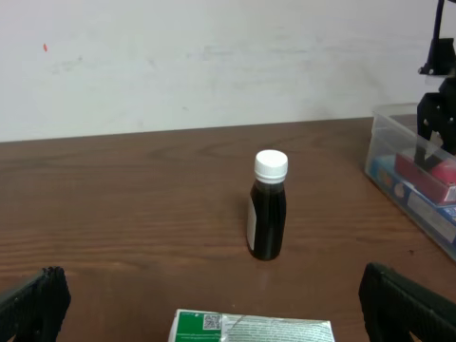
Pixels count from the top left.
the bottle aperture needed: 3.4 cm
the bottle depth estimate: 29.0 cm
